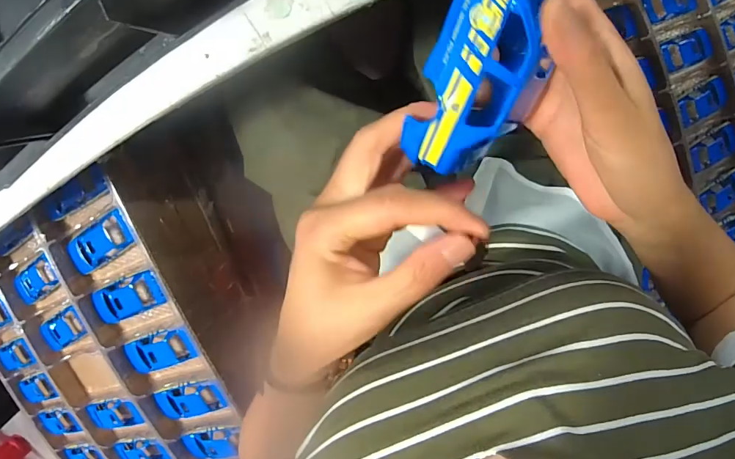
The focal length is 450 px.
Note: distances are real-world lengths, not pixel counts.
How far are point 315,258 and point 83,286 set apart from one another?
1.519ft

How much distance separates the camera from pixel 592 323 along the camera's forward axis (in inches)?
7.92

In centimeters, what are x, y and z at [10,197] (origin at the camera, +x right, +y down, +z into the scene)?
(-30.2, -2.9, 29.7)

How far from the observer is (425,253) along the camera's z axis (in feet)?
0.64

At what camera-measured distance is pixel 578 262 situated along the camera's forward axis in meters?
0.35

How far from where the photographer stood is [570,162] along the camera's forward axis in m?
0.20

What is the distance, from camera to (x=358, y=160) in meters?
0.21

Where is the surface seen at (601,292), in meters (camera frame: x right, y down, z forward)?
(0.124, 0.031, 0.212)

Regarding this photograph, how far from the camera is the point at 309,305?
0.21 metres

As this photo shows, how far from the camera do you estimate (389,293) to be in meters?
0.20

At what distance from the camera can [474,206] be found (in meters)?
0.41

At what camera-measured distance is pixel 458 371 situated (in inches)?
8.66

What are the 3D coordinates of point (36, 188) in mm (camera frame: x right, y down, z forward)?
(-265, -35, 291)
